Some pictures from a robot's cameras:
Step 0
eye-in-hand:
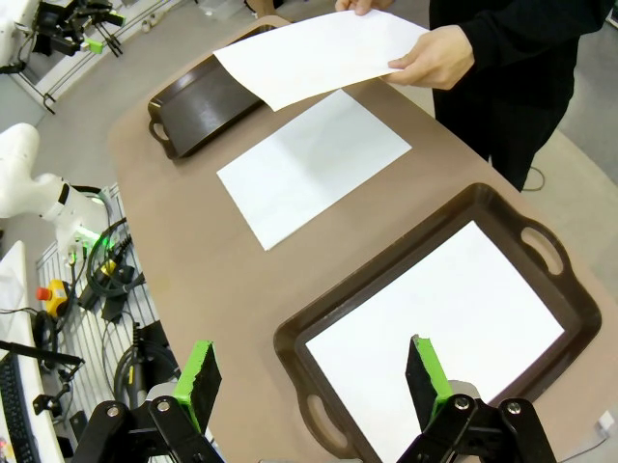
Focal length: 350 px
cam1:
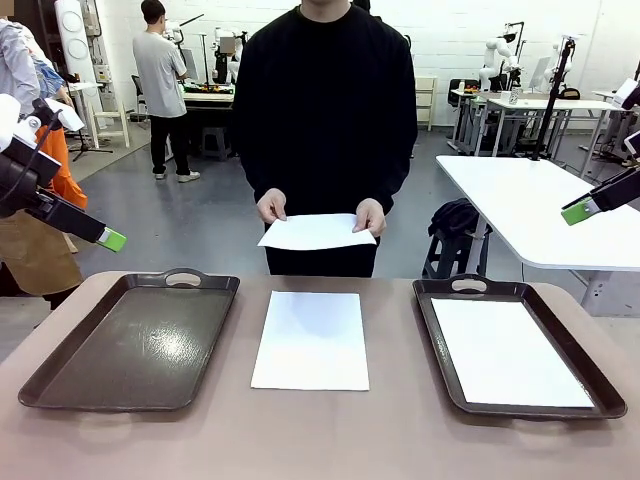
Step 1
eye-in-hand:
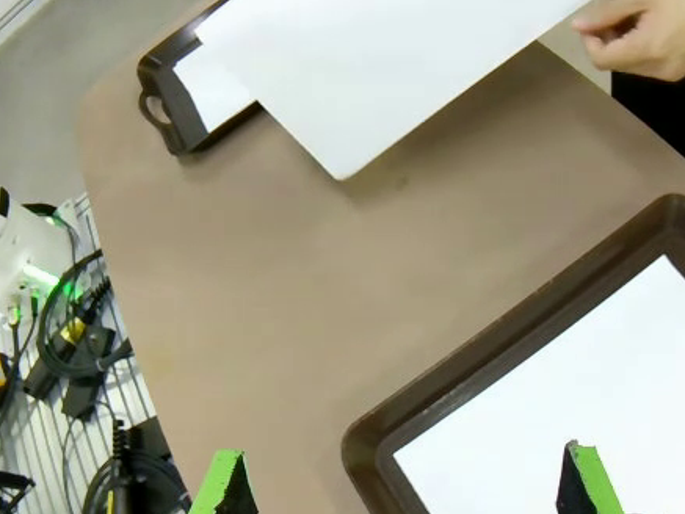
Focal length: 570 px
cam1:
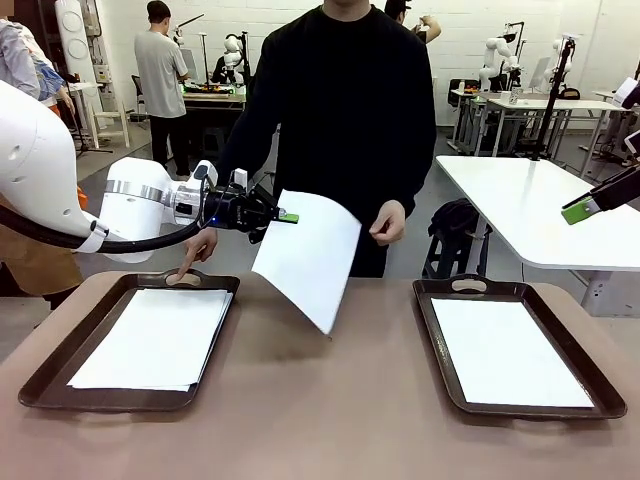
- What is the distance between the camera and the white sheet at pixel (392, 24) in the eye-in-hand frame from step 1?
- 18.3in
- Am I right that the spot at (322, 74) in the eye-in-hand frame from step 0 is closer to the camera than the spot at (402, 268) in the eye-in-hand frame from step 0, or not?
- yes
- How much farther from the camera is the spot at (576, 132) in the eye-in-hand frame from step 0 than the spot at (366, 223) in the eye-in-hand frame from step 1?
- 31.6in
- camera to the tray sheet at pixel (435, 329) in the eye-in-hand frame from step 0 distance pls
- 17.0in
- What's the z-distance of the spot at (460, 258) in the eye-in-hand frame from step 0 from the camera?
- 18.1in
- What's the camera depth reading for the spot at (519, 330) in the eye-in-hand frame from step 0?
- 15.6in
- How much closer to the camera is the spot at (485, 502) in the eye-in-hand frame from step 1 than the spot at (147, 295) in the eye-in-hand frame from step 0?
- 13.3in
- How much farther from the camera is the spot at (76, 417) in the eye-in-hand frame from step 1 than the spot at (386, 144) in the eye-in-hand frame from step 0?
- 8.2in
